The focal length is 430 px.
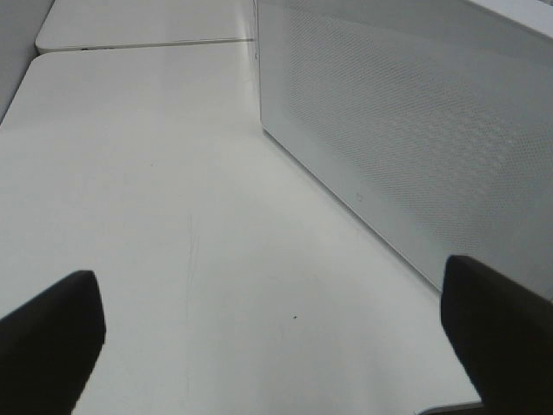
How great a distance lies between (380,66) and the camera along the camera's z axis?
0.32 m

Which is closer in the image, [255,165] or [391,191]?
[391,191]

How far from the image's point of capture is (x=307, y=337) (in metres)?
0.38

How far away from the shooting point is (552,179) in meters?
0.25

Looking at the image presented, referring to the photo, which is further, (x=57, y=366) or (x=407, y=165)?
(x=407, y=165)

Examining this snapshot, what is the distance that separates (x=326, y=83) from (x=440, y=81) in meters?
0.12

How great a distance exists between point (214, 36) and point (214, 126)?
23.1cm

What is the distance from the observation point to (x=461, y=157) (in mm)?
302

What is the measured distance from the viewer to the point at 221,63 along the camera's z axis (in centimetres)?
65.6

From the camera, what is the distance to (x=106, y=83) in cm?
62.4

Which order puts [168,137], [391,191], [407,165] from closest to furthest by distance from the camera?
1. [407,165]
2. [391,191]
3. [168,137]

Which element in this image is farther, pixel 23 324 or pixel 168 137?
pixel 168 137

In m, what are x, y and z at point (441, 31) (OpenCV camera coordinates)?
(0.104, -0.111, 0.269)

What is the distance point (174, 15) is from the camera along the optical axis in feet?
2.47

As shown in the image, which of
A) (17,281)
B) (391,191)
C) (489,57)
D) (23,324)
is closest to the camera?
(23,324)

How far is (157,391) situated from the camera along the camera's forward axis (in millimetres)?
352

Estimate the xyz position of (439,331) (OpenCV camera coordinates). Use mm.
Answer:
(142, 107, 381)

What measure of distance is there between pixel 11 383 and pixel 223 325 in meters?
0.31

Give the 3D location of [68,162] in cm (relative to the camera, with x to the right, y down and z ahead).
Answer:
(-25.2, -5.5, 52.0)

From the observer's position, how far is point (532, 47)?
22.9 centimetres

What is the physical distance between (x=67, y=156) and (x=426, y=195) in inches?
16.54

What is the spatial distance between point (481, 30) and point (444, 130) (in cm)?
7.3

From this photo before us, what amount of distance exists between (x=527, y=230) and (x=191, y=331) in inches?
10.80
